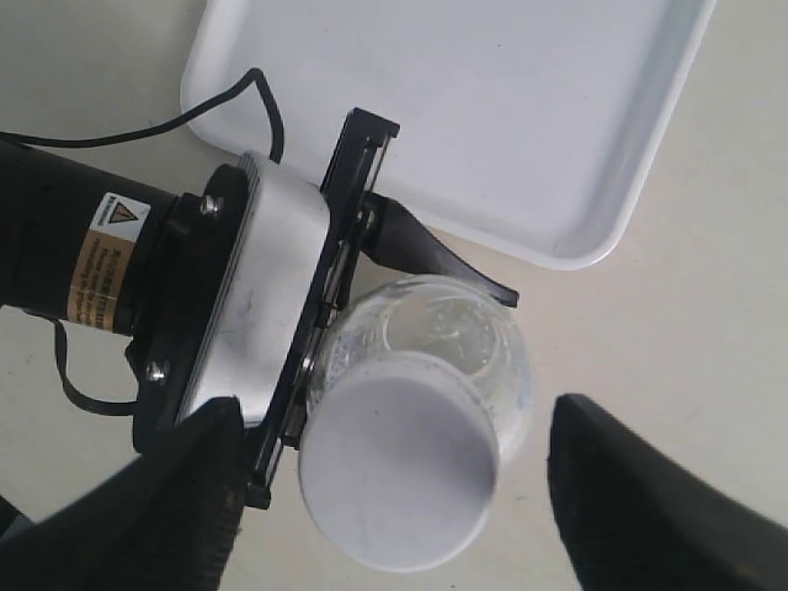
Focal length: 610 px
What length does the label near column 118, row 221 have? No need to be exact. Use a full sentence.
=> Measured along its longest side, the label near column 118, row 221 is about 5 cm.
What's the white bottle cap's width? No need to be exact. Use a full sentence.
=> The real-world width of the white bottle cap is close to 4 cm.
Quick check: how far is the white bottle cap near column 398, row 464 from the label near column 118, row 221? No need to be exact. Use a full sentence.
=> A straight line from the white bottle cap near column 398, row 464 to the label near column 118, row 221 would be 14 cm long.
